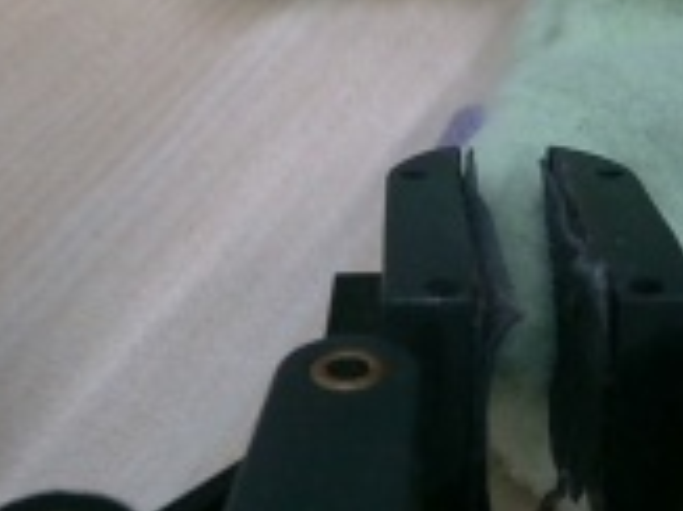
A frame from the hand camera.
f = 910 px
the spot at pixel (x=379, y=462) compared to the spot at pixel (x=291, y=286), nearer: spot at pixel (x=379, y=462)
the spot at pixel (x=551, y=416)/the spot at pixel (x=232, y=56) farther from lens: spot at pixel (x=232, y=56)
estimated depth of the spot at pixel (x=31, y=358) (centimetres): 12.4
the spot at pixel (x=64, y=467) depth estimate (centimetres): 11.9
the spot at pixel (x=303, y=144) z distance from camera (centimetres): 13.9
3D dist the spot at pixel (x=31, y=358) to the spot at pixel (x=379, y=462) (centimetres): 7.7
